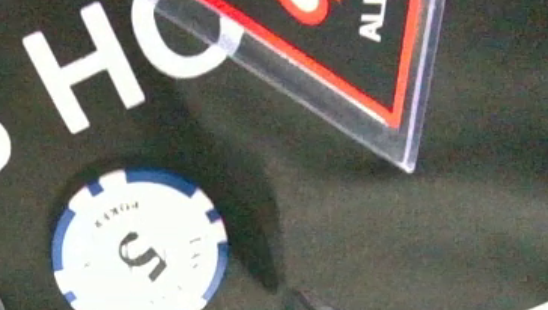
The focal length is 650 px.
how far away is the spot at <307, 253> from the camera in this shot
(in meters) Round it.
0.16
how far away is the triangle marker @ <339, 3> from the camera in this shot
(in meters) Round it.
0.13
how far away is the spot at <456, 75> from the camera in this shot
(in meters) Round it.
0.15
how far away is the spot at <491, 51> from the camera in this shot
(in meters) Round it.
0.15
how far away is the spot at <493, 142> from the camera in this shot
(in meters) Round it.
0.16
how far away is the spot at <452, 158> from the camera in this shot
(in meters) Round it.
0.16
